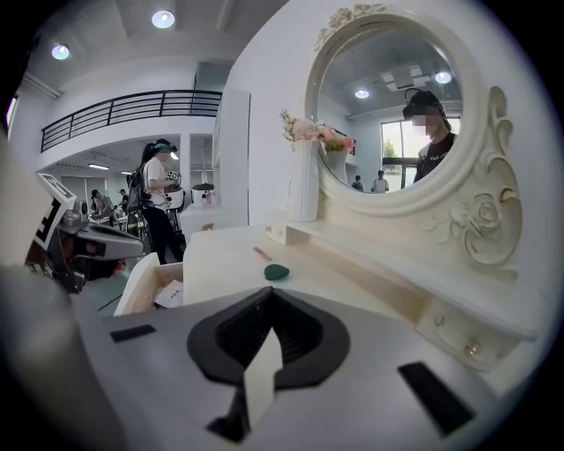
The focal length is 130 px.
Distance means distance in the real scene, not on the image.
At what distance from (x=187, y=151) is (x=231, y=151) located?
2423 mm

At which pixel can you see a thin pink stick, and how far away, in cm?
[261,254], 37.7 cm

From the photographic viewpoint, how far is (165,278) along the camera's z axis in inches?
14.83

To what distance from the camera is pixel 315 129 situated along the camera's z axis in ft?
1.041

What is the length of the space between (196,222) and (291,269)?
1.017 metres

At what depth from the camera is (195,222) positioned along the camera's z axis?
40.23 inches

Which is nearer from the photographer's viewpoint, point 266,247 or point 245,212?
point 266,247

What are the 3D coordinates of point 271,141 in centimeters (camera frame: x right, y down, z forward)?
(-2.5, -48.5, 70.2)

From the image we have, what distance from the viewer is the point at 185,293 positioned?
214mm

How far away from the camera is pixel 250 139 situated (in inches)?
40.75

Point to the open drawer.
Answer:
(140, 284)

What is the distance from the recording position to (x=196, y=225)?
1.034 meters

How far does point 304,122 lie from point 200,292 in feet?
1.588

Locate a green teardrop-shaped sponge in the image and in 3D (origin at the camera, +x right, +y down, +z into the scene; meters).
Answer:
(276,272), at (0.000, 0.105, 0.279)

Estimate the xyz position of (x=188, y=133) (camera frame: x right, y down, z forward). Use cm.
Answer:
(-201.4, -208.8, 236.5)

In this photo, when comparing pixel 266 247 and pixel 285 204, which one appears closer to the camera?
pixel 266 247

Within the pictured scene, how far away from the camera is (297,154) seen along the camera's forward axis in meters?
0.363

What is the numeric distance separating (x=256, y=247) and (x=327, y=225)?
22.6 cm

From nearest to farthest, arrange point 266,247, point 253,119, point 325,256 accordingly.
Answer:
point 325,256, point 266,247, point 253,119

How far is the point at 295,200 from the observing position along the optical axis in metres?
0.389
